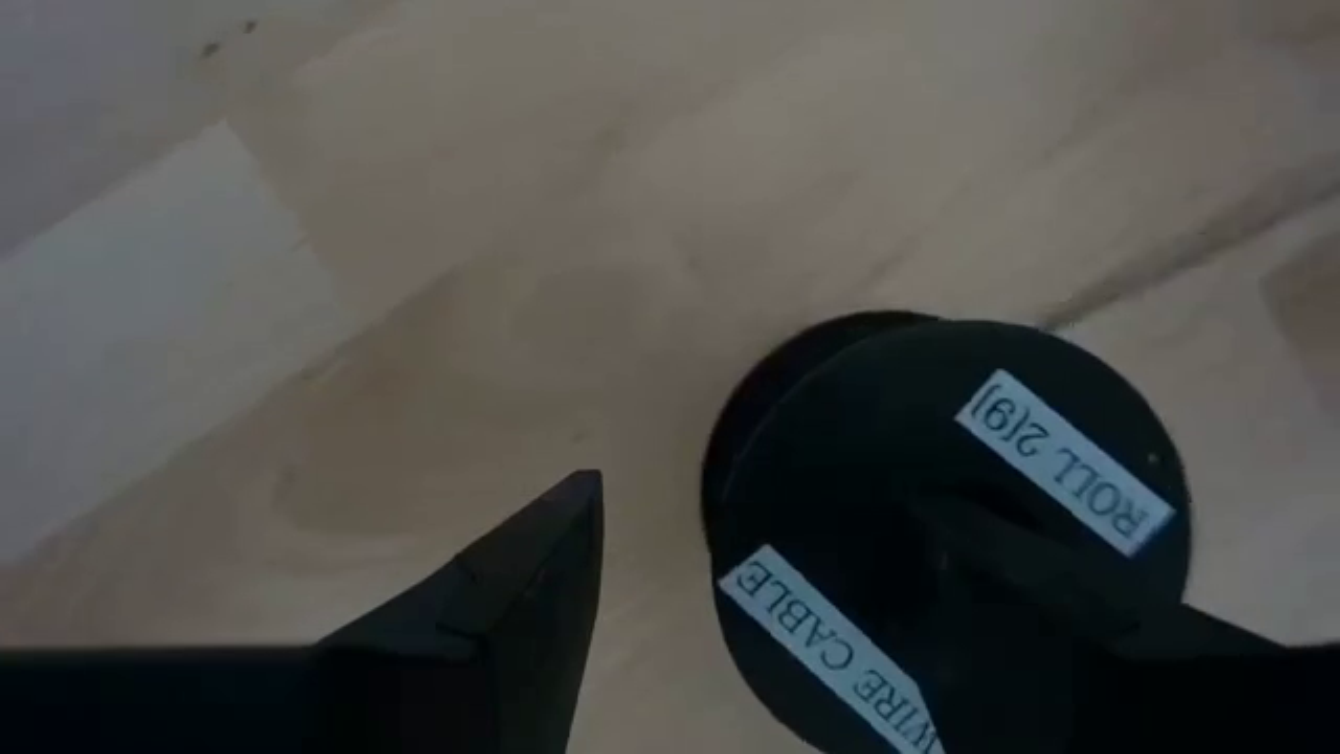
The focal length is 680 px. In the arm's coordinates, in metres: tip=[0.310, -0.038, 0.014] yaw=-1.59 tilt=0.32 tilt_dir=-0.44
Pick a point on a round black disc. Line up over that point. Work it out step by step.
Round black disc: pixel (849, 472)
Spot straight below the gripper: (737, 501)
Gap right in the picture ≈ 0.011 m
Gap up in the picture ≈ 0.008 m
Picture right, in the arm's axes = (cos(yaw), sin(yaw)) = (cos(-1.59), sin(-1.59)) = (-0.019, -1.000)
Picture up, in the arm's axes = (-sin(yaw), cos(yaw)) = (1.000, -0.019)
Move = gap right × picture right + gap up × picture up = 0.011 × (-0.019, -1.000) + 0.008 × (1.000, -0.019) = (0.008, -0.011) m
New position = tip + move = (0.310, -0.038) + (0.008, -0.011) = (0.318, -0.049) m
Distance to move = √(0.008² + (-0.011)²) = 0.014 m
Lined up to begin with (within 0.02 m)? 0.014 < 0.02, so yes
